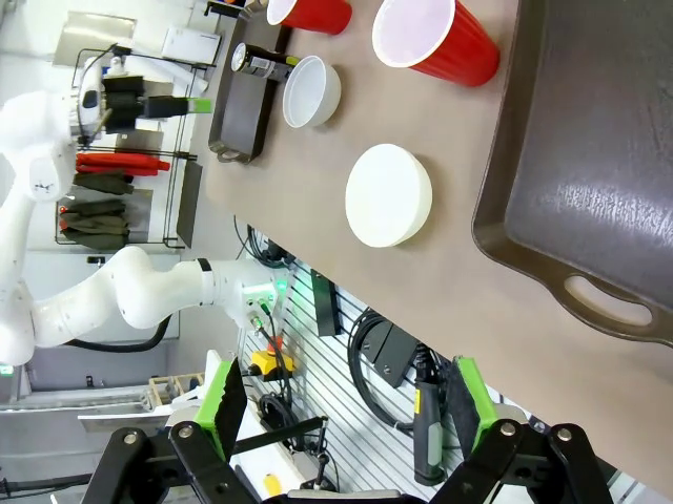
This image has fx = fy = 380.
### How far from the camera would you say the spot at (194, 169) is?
126.3 inches.

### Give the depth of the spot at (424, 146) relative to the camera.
16.5 inches.

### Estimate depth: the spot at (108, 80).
16.9 inches.

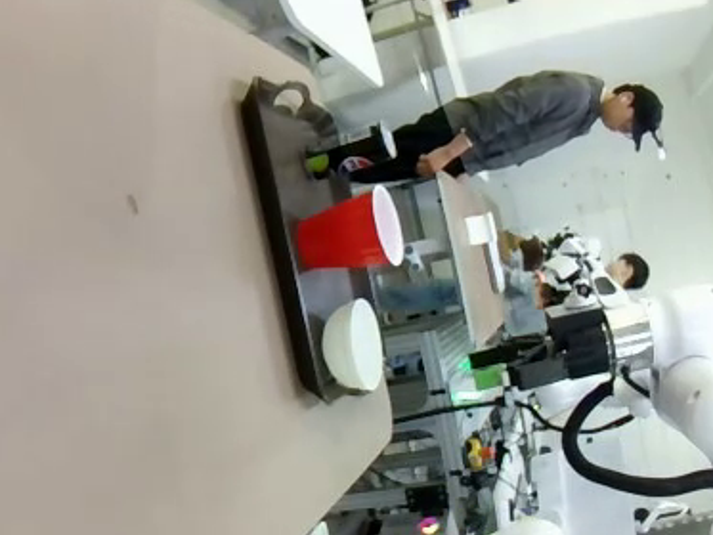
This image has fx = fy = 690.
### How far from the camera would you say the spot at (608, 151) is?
161.9 inches.

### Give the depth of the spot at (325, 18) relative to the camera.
48.5 inches.

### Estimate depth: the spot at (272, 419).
27.0 inches.

